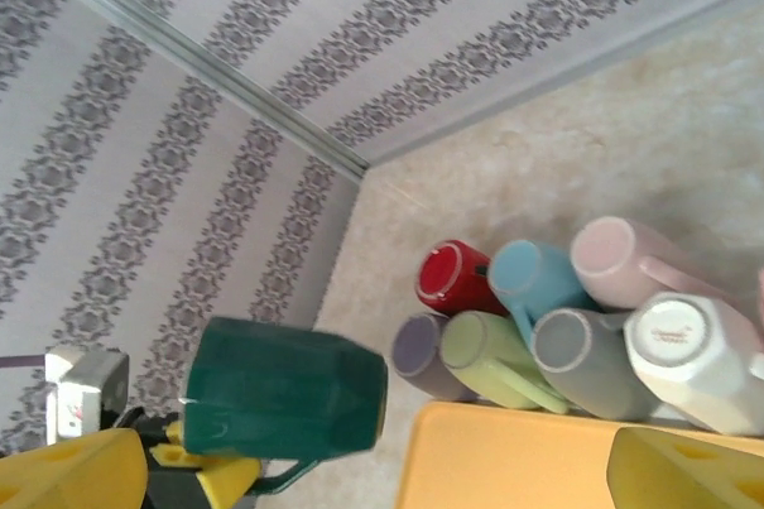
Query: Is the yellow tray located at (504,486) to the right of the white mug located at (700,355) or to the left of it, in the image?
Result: left
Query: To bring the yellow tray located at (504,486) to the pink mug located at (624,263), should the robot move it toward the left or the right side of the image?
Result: right
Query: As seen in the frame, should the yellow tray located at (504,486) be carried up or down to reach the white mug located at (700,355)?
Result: up
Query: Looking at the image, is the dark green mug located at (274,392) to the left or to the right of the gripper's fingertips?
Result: left
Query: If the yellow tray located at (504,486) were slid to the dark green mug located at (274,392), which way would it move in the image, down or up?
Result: up
